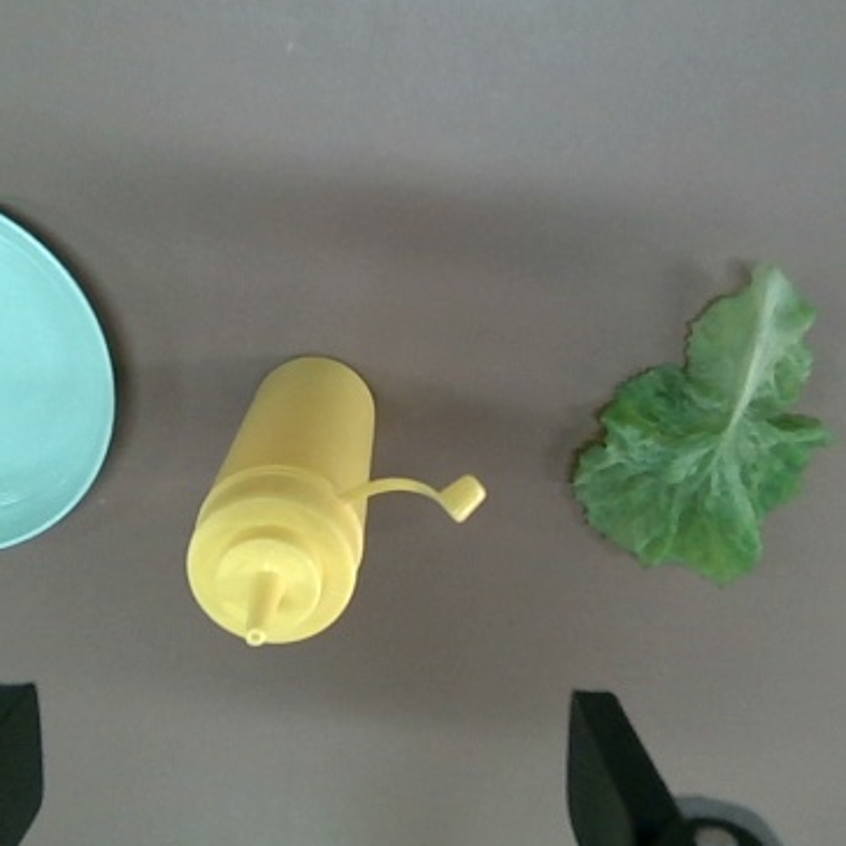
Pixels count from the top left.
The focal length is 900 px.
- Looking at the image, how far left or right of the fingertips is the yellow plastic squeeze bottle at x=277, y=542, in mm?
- 21 mm to the left
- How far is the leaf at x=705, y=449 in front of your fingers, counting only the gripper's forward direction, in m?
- 0.292 m
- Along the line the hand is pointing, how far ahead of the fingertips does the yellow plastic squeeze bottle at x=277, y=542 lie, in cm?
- 14.9 cm
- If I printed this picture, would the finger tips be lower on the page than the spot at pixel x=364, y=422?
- yes
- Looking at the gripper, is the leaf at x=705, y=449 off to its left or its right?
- right
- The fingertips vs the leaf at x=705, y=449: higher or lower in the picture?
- lower
